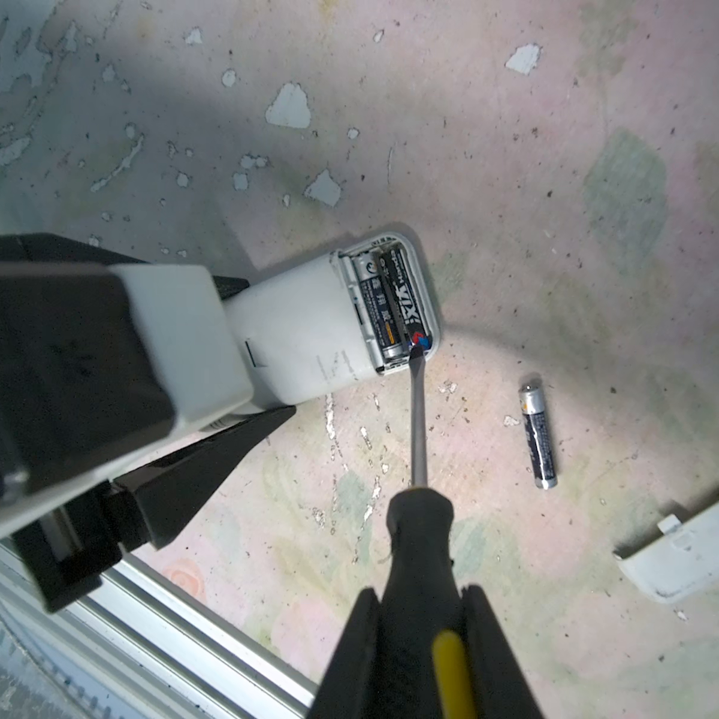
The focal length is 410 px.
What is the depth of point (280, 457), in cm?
21.2
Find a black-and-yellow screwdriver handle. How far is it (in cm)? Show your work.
Pixel: (420, 610)
Endpoints: (381, 601), (461, 606)
Span in the image = sqrt((461 - 381)**2 + (606 - 601)**2) = 80 px
Physical span ~ 1.6 cm
Depth = focal length * physical span / span in the image = 410 * 1.6 / 80 = 8.2 cm
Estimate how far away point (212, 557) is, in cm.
23.2
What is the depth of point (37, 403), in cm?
5.6
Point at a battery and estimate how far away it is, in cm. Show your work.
Pixel: (532, 398)
Endpoints: (529, 381), (545, 489)
Span in the image = sqrt((545 - 529)**2 + (489 - 381)**2) = 109 px
Physical span ~ 4.5 cm
Depth = focal length * physical span / span in the image = 410 * 4.5 / 109 = 16.9 cm
